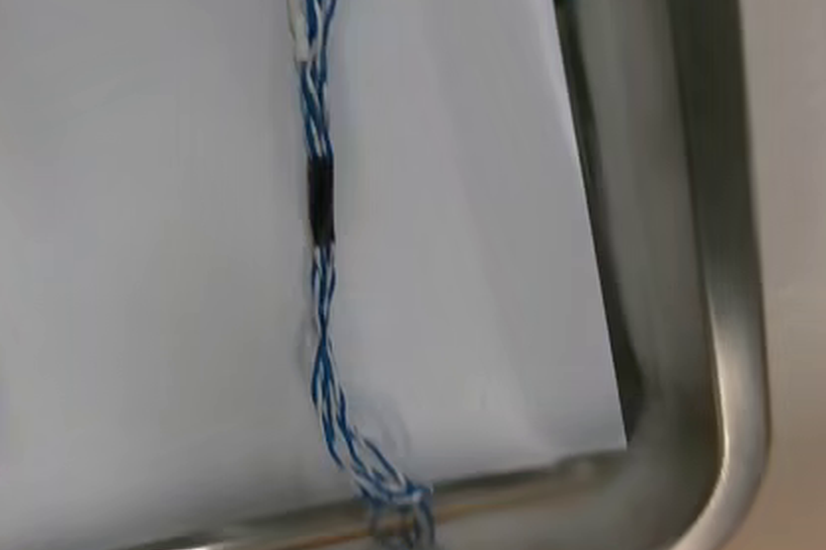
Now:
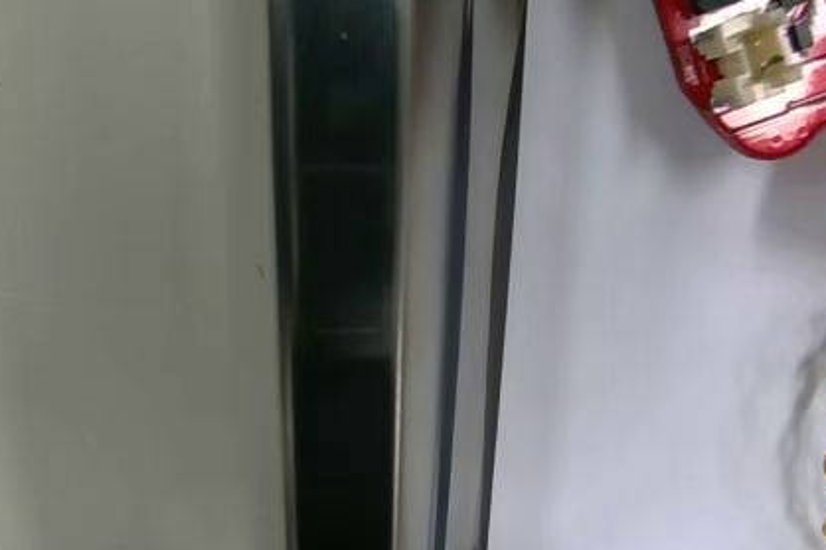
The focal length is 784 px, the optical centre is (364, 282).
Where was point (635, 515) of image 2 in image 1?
out of view
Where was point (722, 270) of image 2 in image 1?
out of view
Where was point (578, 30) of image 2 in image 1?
out of view
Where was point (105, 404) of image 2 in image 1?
out of view
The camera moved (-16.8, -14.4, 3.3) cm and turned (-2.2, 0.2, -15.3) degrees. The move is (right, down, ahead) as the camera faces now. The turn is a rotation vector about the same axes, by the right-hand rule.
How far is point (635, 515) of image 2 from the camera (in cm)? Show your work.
Same point in image 1: out of view, so can't triangulate
Estimated depth ≈ 10.7 cm
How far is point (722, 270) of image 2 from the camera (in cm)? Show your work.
Same point in image 1: out of view, so can't triangulate
Estimated depth ≈ 9.4 cm
